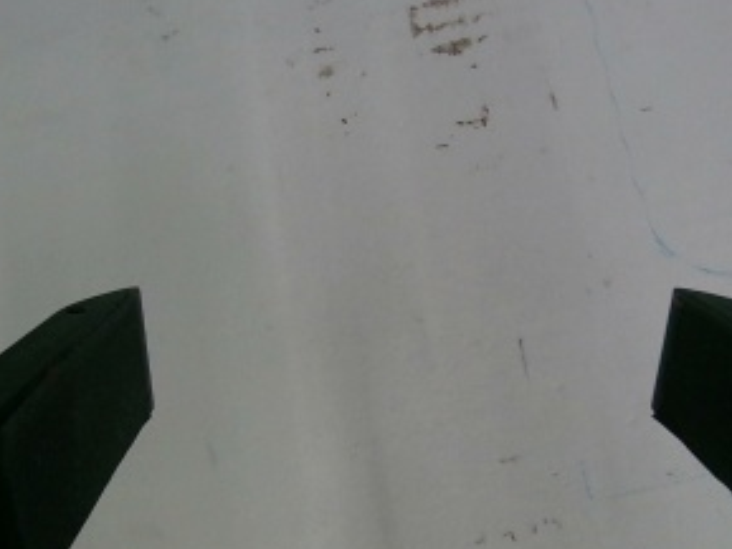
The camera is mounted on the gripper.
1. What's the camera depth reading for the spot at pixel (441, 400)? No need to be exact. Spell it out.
twenty-one centimetres
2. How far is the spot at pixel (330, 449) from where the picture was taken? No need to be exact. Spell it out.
twenty-one centimetres
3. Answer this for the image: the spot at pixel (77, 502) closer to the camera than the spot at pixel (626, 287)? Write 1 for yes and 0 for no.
1
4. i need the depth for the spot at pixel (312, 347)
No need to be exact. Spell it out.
twenty-one centimetres
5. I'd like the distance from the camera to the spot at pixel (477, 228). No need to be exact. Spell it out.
twenty-two centimetres
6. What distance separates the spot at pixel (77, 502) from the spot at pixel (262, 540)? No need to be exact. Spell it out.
fifteen centimetres
